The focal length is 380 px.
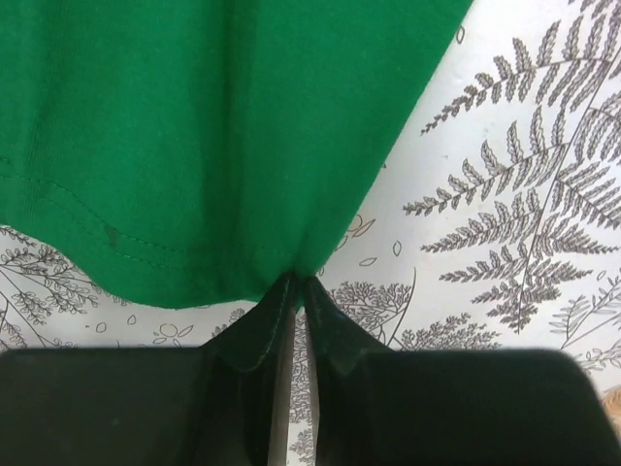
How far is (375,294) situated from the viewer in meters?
0.158

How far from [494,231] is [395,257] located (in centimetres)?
3.8

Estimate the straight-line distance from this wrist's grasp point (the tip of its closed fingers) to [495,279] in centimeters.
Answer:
8.0

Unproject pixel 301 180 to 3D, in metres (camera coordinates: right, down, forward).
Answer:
(-0.001, -0.018, 0.124)

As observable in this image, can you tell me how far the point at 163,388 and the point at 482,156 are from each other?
0.124 meters

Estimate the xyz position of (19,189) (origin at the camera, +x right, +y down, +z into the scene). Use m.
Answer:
(-0.094, -0.015, 0.124)

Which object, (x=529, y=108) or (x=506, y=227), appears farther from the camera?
(x=506, y=227)

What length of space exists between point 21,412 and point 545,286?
7.01 inches

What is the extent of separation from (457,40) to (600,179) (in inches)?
2.90

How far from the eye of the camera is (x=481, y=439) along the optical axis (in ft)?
0.096

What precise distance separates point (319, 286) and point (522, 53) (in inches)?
3.63

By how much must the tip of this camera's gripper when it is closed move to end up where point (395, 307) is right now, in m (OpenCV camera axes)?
(0.041, 0.012, 0.012)

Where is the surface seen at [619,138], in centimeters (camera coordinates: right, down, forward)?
(10.3, -3.2, 12.2)

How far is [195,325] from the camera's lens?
16.6 cm

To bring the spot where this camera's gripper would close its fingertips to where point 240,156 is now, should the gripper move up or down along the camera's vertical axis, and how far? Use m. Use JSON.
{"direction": "up", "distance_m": 0.043}

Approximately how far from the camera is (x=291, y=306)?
0.137 metres

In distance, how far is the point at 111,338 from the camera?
16.9cm

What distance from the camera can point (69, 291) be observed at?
0.154 metres

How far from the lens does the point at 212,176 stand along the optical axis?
124 millimetres

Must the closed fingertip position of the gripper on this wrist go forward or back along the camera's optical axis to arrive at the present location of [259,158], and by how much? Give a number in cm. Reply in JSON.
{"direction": "back", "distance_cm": 2.8}

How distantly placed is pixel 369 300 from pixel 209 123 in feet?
0.308

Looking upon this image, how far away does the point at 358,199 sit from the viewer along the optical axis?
131 millimetres

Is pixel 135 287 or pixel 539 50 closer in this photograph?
pixel 539 50

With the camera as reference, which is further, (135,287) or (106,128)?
(135,287)

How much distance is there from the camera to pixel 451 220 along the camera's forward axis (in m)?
0.139
